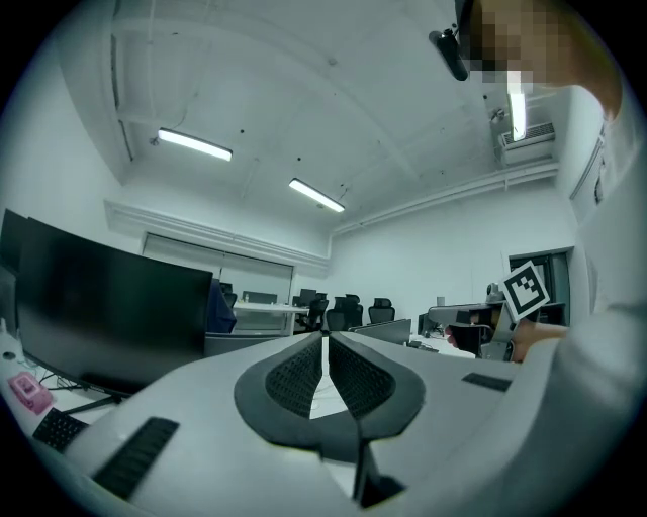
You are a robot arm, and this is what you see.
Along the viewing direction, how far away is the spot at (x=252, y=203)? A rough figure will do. 3.3 m
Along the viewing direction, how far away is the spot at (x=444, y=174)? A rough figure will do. 2.2 m
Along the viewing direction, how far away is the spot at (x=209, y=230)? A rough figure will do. 2.4 m
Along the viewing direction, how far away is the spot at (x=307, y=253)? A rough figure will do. 3.6 m
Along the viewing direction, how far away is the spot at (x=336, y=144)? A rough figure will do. 2.1 m
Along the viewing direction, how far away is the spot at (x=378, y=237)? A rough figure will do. 3.4 m
